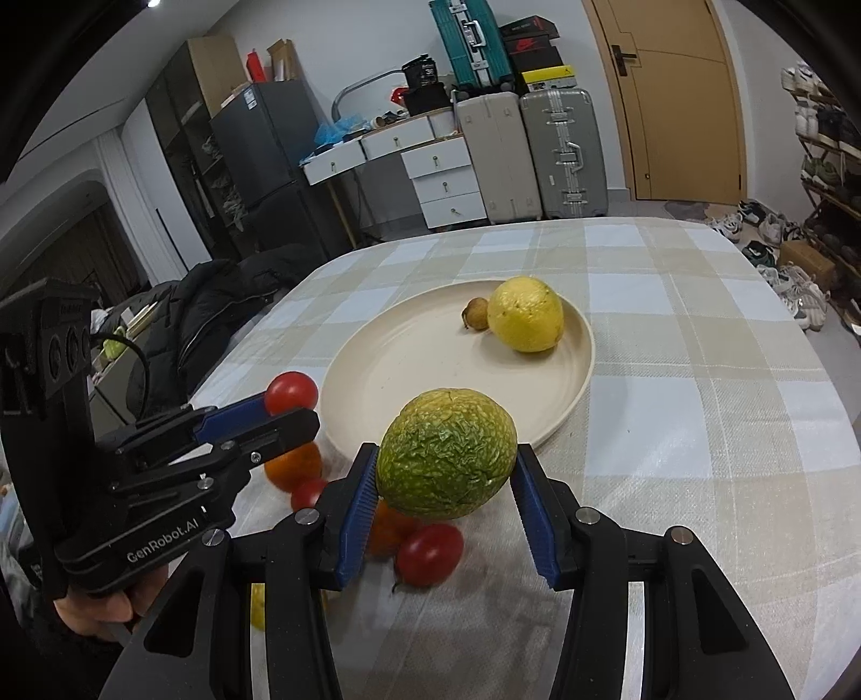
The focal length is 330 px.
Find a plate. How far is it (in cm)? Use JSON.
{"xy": [417, 348], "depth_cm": 29.1}
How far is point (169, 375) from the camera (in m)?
0.589
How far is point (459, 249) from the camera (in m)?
0.456
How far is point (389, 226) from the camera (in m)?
2.726
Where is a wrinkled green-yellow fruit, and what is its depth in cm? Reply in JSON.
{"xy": [450, 450], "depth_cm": 10.1}
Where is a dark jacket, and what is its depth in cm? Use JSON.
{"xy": [192, 327], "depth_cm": 65.4}
